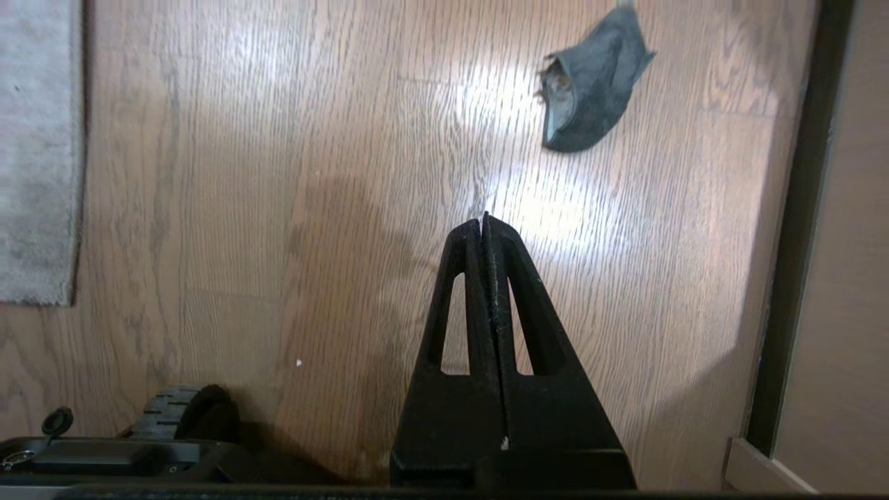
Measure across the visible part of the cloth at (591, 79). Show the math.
True span ~ 10.2 cm
Opposite edges: (568, 47), (620, 119)
Span in the image = sqrt((620 - 568)**2 + (119 - 47)**2) = 89 px
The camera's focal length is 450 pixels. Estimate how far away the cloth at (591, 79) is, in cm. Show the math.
Depth = focal length * true span / span in the image = 450 * 10.2 / 89 = 51.6 cm
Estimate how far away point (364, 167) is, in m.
0.575
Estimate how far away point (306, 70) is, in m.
0.568
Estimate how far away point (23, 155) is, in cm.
57.2
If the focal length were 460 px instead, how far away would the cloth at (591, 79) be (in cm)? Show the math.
Depth = focal length * true span / span in the image = 460 * 10.2 / 89 = 52.7 cm
